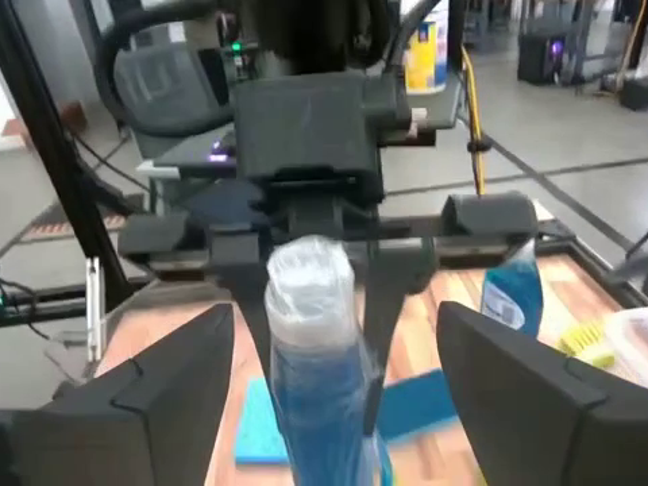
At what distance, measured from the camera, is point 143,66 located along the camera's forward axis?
167.0cm

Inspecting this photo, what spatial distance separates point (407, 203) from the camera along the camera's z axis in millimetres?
2753

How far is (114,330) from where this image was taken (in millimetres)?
663

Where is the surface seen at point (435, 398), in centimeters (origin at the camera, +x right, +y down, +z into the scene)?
(12.3, 17.3, 49.0)

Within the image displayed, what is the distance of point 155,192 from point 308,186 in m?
1.489

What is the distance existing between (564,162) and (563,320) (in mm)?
2810

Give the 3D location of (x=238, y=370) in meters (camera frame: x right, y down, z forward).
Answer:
(-0.113, 0.167, 0.566)

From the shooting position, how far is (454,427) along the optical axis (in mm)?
468

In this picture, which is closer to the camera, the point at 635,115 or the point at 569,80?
the point at 635,115

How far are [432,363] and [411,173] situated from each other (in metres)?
2.695

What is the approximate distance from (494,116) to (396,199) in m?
1.808

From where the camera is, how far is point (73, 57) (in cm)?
451.4

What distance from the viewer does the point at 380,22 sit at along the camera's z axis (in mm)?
193

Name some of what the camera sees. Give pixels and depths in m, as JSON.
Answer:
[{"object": "bottle", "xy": [315, 353], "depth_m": 0.145}, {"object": "white cap", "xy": [308, 286], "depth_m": 0.141}]

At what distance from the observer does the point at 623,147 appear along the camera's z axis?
310.0 cm

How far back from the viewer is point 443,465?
0.433 m

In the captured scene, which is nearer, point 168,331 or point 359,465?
point 359,465

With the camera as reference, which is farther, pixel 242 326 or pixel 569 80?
pixel 569 80
